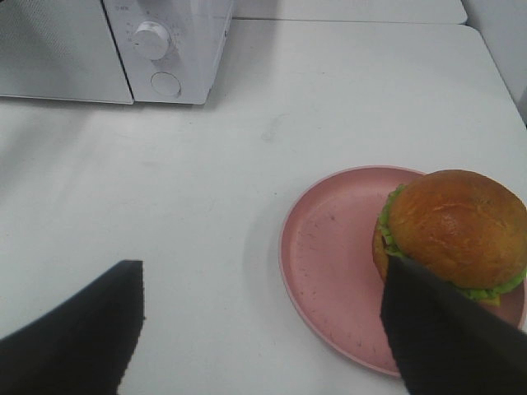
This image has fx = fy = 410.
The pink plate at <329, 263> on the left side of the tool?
No.

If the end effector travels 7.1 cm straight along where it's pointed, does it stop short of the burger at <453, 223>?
Yes.

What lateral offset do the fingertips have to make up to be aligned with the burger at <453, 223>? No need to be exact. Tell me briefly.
Close to 14 cm to the right.

